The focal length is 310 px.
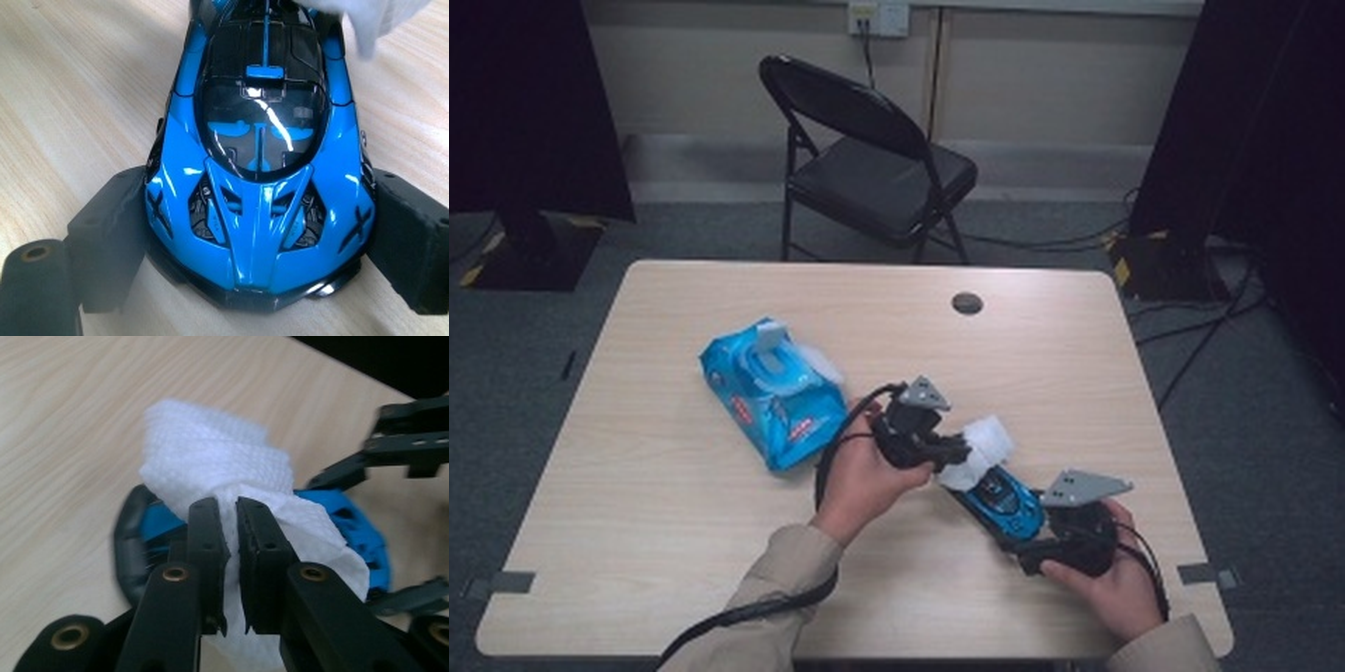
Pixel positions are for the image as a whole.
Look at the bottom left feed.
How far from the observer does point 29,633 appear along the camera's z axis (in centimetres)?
12.6

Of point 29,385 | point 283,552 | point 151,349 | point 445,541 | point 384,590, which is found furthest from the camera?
point 151,349

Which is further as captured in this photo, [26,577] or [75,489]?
[75,489]

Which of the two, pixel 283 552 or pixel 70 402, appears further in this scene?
pixel 70 402

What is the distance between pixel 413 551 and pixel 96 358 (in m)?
0.27

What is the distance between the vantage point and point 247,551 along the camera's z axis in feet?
0.25

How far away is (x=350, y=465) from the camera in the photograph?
186 millimetres

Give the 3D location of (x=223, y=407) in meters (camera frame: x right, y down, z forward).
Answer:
(-0.002, -0.074, 0.242)

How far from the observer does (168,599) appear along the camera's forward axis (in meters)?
0.06

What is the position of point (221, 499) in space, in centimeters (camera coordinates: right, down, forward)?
(-0.1, -0.1, 9.5)

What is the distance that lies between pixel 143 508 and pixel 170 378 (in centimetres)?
14.7

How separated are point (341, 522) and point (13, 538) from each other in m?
0.17

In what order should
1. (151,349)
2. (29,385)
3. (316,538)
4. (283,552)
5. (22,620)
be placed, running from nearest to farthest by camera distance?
1. (283,552)
2. (316,538)
3. (22,620)
4. (29,385)
5. (151,349)

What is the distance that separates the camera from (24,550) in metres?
0.14

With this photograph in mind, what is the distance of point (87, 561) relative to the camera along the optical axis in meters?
0.15

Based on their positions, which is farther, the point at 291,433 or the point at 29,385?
the point at 291,433

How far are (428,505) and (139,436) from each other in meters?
0.21

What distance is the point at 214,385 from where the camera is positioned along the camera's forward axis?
0.25 m

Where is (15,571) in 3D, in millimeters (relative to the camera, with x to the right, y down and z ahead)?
(-98, 32, 137)

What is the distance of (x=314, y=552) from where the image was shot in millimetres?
88

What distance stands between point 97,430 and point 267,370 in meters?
0.17

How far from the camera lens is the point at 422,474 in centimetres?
20.6

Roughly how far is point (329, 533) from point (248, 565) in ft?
0.10
